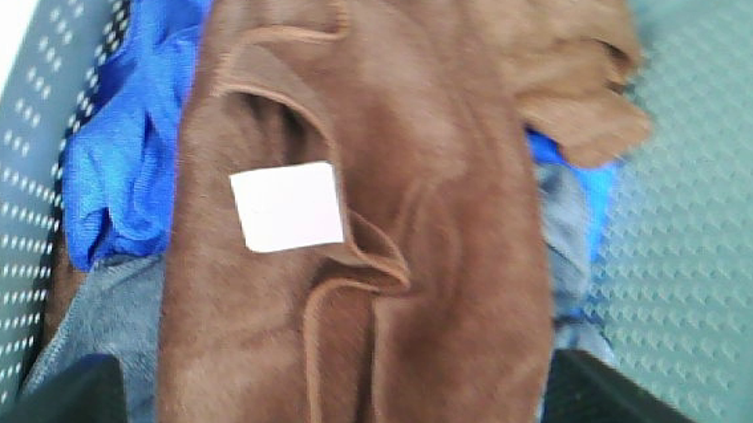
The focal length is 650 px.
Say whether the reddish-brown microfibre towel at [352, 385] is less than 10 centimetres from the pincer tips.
no

